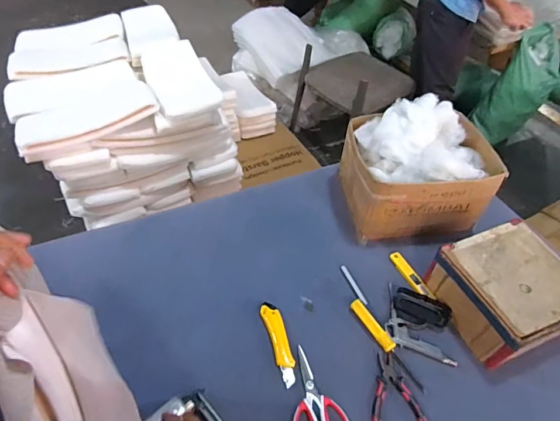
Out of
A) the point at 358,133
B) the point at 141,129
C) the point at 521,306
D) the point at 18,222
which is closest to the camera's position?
the point at 521,306

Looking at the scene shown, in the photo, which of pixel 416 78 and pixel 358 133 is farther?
pixel 416 78

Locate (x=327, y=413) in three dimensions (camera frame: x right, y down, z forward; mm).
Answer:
(83, 357, 711)

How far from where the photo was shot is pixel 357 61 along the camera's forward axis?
83.12 inches

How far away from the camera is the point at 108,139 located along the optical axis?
1307mm

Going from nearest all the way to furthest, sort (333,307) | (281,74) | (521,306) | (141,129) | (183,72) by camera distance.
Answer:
(521,306)
(333,307)
(141,129)
(183,72)
(281,74)

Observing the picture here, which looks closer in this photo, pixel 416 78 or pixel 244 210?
pixel 244 210

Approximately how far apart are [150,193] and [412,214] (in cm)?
102.6

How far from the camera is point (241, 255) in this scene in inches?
37.67

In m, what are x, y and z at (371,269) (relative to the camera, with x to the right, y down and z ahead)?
(0.211, 0.134, 0.920)

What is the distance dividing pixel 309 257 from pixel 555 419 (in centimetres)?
53.2

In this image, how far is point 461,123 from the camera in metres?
0.97

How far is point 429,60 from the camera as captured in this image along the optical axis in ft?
6.42

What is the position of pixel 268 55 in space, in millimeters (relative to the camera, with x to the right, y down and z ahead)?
(-67, -923, 2292)

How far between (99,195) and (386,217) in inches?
42.30

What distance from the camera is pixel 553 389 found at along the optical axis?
754 millimetres

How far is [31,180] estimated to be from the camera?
203.8 cm

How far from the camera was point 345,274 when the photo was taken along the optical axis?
2.972 ft

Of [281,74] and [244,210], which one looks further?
[281,74]

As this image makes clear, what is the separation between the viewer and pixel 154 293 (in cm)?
84.8

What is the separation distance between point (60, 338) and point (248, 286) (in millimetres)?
512

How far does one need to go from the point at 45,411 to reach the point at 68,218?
5.625 feet

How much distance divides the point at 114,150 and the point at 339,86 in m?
1.17
